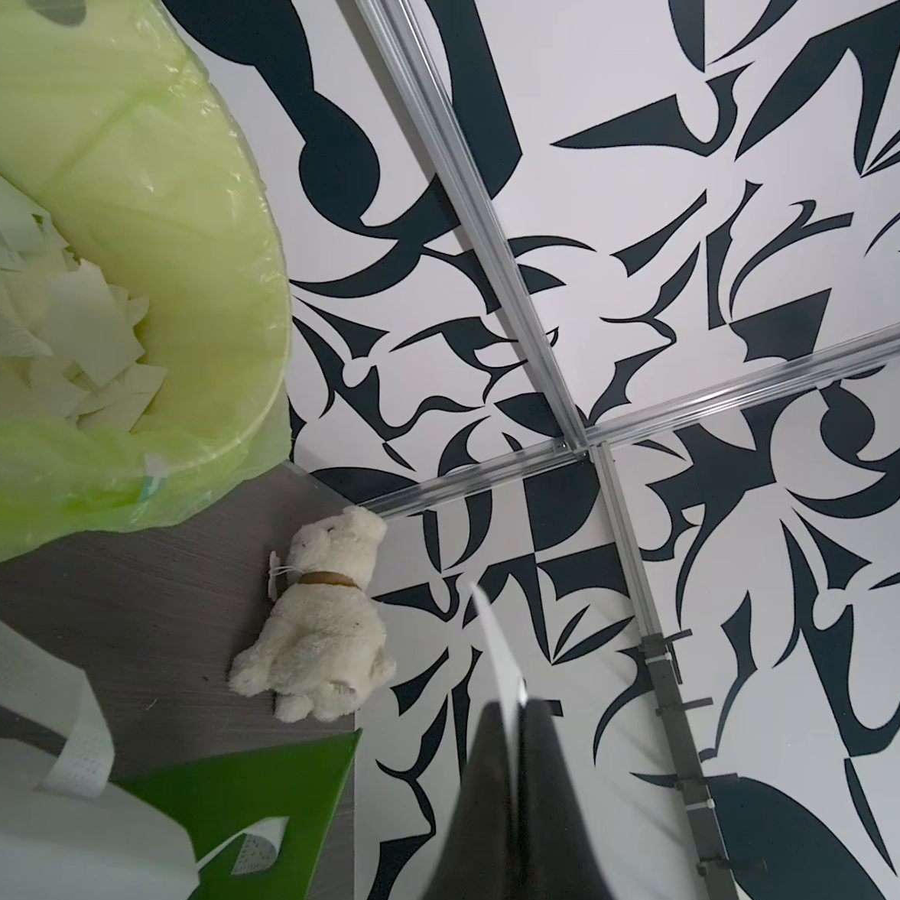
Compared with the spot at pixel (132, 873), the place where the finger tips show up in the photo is higher.
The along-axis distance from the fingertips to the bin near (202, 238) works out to 0.280 m.
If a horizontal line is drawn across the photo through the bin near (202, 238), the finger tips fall below it.
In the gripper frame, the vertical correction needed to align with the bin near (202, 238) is 0.049 m up.
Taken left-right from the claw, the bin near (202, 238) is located 0.191 m left.
